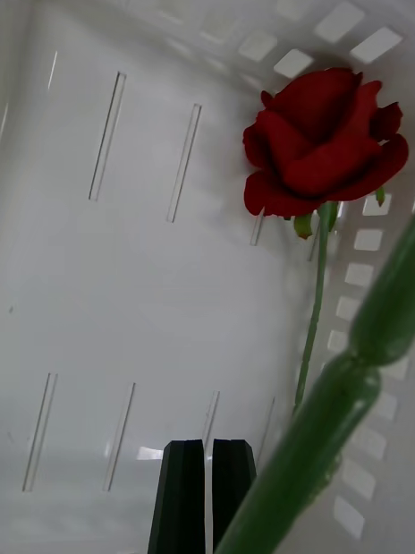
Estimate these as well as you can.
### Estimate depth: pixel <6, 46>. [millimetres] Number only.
170

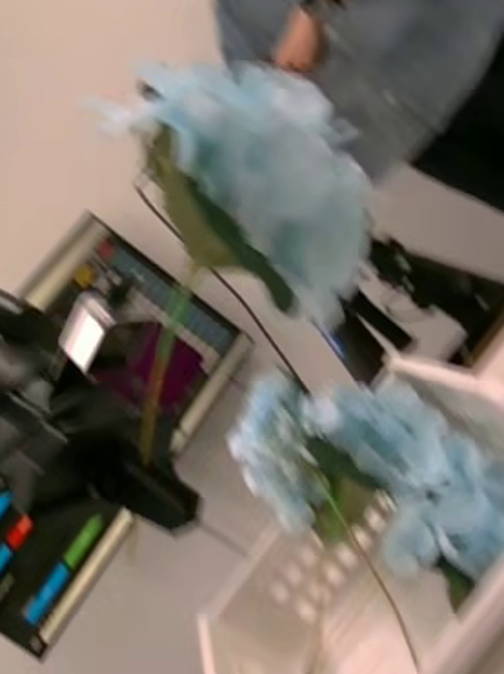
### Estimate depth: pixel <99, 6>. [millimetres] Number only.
2181

